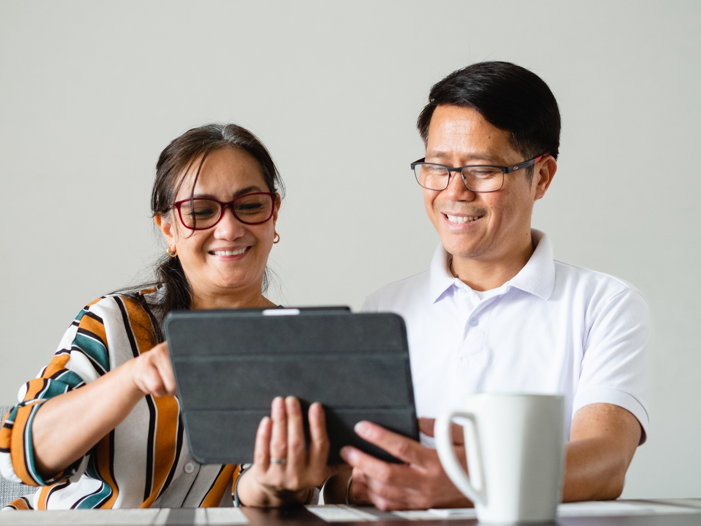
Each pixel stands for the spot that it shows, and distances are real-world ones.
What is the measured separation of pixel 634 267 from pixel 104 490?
8.21 feet

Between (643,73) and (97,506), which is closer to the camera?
(97,506)

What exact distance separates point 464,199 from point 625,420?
530 millimetres

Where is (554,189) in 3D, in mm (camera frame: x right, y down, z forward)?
(894, -322, 3062)

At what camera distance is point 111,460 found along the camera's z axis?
4.24 feet

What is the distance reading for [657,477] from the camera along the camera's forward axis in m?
2.96

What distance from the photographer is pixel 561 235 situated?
306 centimetres

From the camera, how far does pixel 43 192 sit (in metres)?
2.97

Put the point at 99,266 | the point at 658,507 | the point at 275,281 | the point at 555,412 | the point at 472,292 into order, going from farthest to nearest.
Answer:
1. the point at 99,266
2. the point at 275,281
3. the point at 472,292
4. the point at 658,507
5. the point at 555,412

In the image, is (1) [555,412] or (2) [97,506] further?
(2) [97,506]

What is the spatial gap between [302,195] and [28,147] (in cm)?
122

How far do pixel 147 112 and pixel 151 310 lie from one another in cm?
183

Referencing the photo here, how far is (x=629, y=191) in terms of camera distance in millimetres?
3072

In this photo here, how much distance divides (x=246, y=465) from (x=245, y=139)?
28.3 inches

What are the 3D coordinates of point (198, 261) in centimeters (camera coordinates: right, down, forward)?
(-33, 0, 148)

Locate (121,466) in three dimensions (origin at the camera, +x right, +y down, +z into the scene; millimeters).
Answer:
(-434, 385, 1298)

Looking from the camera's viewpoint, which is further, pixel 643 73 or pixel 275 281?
pixel 643 73

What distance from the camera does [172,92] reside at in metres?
3.08

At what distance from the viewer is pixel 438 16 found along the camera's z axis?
10.3 ft

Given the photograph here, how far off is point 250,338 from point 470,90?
895 mm

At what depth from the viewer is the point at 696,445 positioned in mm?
2969

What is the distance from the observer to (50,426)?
1.11 m

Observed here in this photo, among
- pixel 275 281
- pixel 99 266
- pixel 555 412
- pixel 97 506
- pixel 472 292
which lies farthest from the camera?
pixel 99 266
